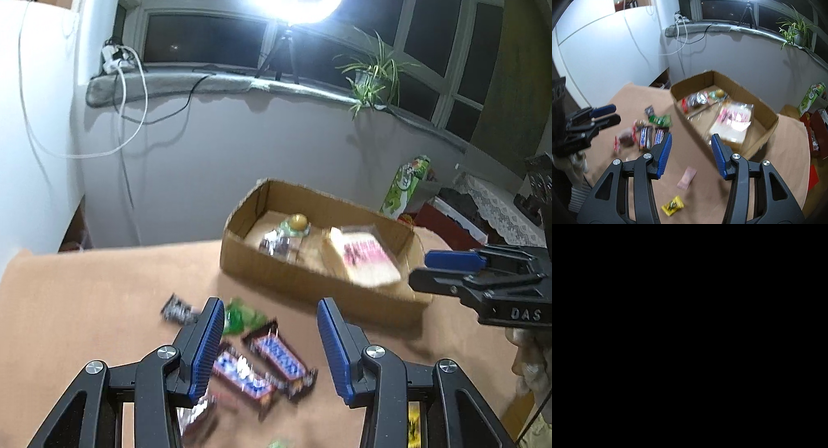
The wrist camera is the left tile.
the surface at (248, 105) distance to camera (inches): 24.3
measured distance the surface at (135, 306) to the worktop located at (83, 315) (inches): 2.5
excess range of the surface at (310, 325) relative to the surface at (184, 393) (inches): 8.1
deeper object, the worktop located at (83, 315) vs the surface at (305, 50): surface at (305, 50)
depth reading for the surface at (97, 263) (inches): 10.2
